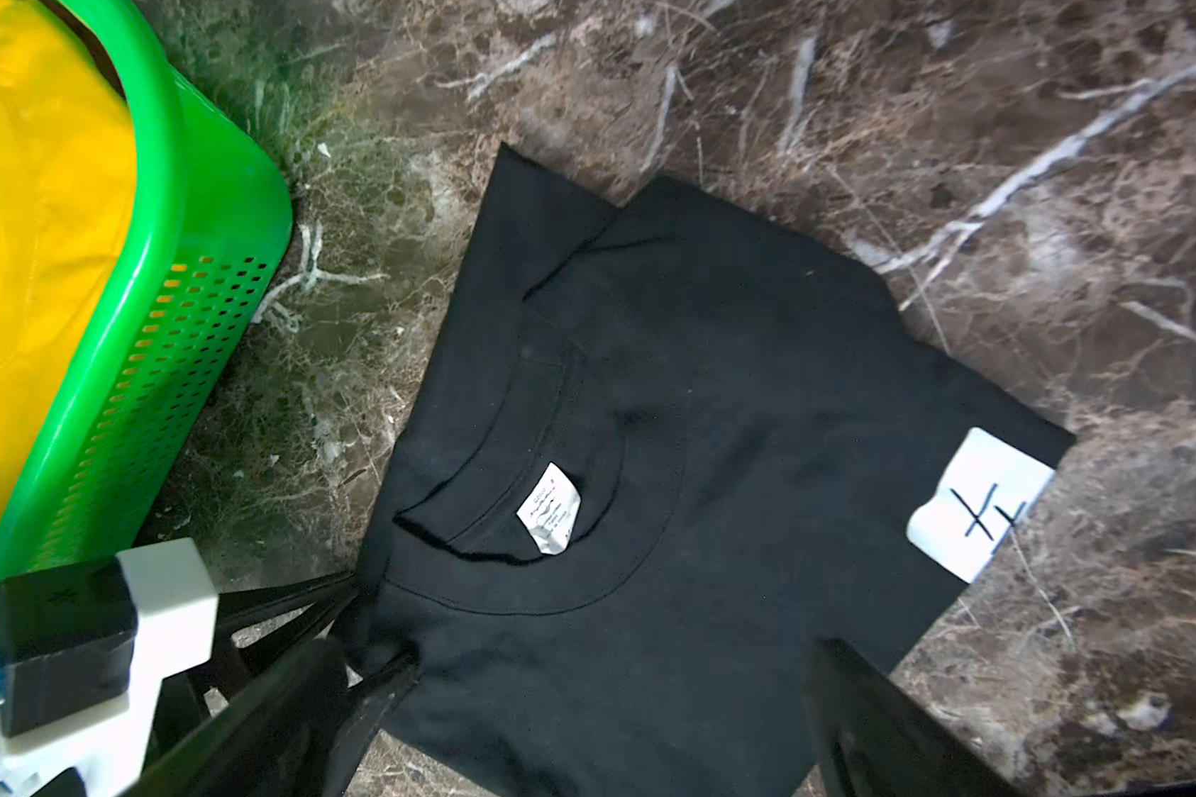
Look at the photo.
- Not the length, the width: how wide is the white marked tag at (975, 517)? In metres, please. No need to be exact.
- About 0.03 m
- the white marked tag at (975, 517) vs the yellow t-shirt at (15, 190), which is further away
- The yellow t-shirt
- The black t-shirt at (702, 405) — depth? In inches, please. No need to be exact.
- About 8 in
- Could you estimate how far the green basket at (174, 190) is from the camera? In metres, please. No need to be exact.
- About 0.16 m
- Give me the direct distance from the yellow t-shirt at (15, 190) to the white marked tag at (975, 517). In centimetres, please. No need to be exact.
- About 45 cm
